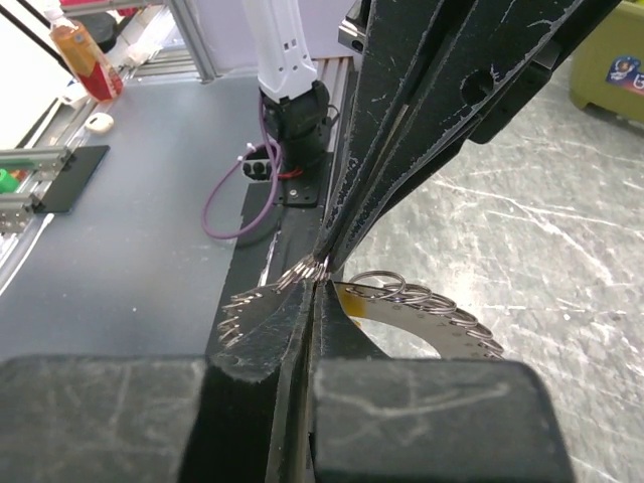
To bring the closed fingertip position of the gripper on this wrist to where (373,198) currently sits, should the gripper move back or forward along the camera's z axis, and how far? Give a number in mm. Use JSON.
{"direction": "back", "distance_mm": 18}

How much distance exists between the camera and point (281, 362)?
74 millimetres

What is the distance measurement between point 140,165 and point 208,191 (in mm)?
167

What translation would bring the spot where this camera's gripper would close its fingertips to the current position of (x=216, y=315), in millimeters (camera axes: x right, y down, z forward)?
(-136, 77, 347)

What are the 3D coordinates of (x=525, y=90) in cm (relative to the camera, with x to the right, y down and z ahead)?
(6.7, -5.1, 13.4)

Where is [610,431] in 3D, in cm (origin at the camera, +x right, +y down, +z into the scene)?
(26.2, 17.9, 36.5)

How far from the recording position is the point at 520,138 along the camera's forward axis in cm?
60.1

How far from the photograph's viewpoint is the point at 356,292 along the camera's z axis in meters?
0.159

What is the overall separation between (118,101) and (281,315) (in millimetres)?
915

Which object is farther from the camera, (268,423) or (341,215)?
(341,215)

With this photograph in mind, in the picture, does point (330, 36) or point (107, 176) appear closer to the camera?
point (107, 176)

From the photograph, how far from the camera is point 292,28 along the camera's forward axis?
445 millimetres

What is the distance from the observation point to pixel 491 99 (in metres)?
0.110

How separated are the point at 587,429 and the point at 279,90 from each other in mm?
489

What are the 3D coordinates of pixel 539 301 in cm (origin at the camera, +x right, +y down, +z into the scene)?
(24.0, 7.0, 44.7)

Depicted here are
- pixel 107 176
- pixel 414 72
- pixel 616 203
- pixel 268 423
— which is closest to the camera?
pixel 268 423

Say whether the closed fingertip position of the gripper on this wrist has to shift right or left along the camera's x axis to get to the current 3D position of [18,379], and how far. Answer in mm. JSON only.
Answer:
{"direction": "left", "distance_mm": 21}

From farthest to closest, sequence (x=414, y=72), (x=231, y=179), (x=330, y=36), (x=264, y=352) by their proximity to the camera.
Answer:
(x=330, y=36) > (x=231, y=179) > (x=414, y=72) > (x=264, y=352)

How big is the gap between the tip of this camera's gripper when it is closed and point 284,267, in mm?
381

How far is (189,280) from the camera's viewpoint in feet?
1.753

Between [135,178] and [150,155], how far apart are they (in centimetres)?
5.9

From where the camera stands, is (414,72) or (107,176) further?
(107,176)

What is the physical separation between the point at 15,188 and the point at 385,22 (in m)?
0.864

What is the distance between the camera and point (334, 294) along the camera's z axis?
12.7 cm

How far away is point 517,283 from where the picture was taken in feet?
1.524

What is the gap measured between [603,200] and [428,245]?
23.8 centimetres

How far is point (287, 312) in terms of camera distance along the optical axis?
0.353ft
